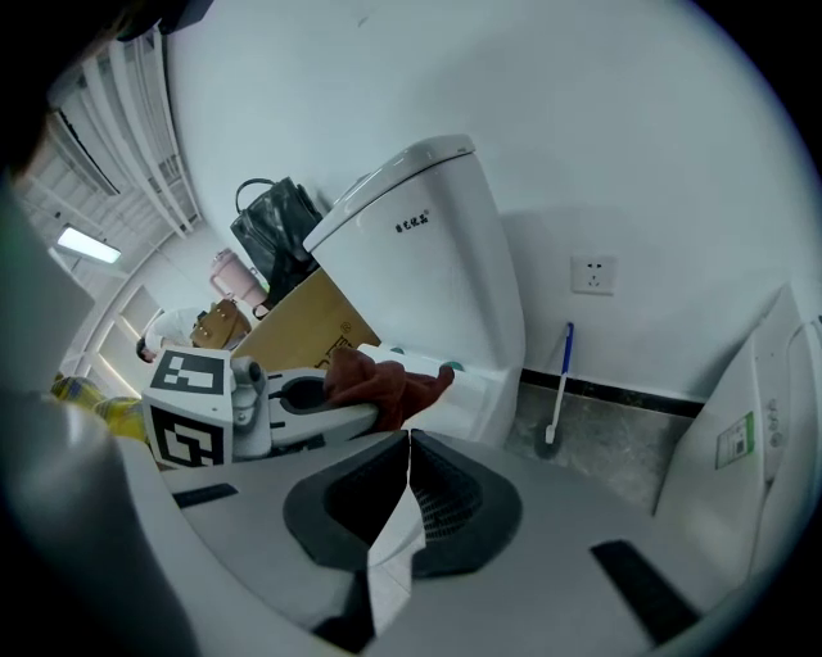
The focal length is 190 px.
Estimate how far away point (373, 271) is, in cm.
29.5
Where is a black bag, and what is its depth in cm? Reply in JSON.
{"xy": [276, 212], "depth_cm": 42.0}
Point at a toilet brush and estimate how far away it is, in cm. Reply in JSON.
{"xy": [569, 349], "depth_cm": 38.4}
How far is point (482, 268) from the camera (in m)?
0.205
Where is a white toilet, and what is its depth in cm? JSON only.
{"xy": [437, 258], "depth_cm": 20.8}
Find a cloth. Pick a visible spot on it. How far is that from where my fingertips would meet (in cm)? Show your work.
Where the fingertips would meet: at (400, 425), depth ≈ 10.7 cm
Cloth: at (379, 386), depth ≈ 16.8 cm
Forward = object depth - fingertip depth = 16.8 - 10.7 = 6.1 cm
Right of the fingertips ≈ -2.2 cm
Down from the fingertips ≈ -0.6 cm
Total distance = sqrt(forward^2 + right^2 + down^2) = sqrt(6.1^2 + (-2.2)^2 + (-0.6)^2) = 6.5 cm
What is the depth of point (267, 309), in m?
0.432
